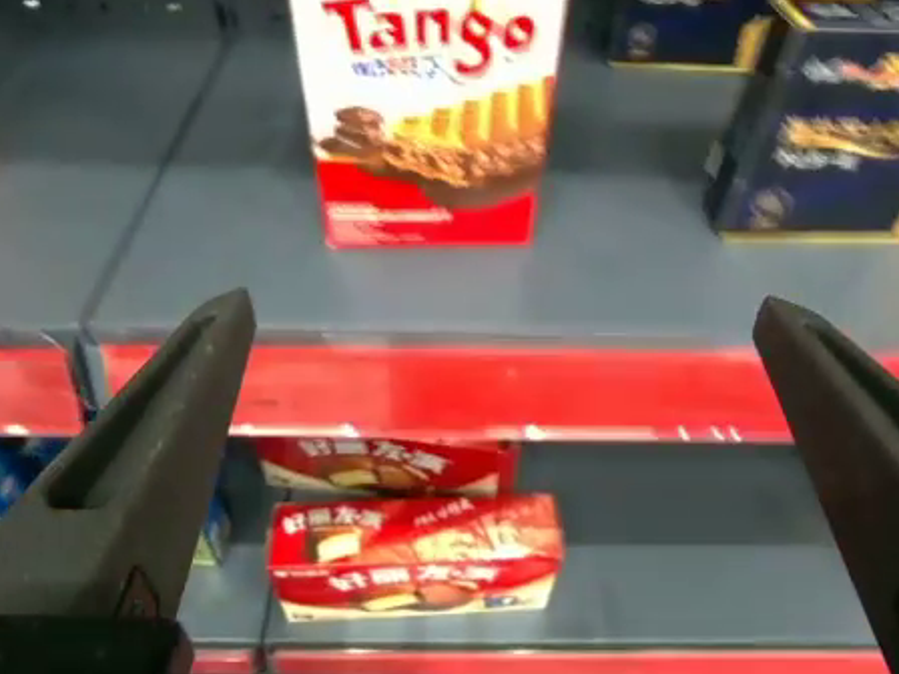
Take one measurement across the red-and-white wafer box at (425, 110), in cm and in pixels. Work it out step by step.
Real span ≈ 10.1 cm
Opposite edges: (306, 110), (552, 110)
Span in pixels = 552 − 306 = 246 px
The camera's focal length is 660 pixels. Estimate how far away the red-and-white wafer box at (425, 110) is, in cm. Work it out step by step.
Distance from the camera = focal length × real span / span in pixels = 660 × 10.1 / 246 = 27.1 cm
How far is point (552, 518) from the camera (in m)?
0.550
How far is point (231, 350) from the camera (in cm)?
11.1
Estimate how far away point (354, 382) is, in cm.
28.4
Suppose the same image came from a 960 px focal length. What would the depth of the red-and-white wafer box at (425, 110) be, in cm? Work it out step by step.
Distance from the camera = focal length × real span / span in pixels = 960 × 10.1 / 246 = 39.4 cm
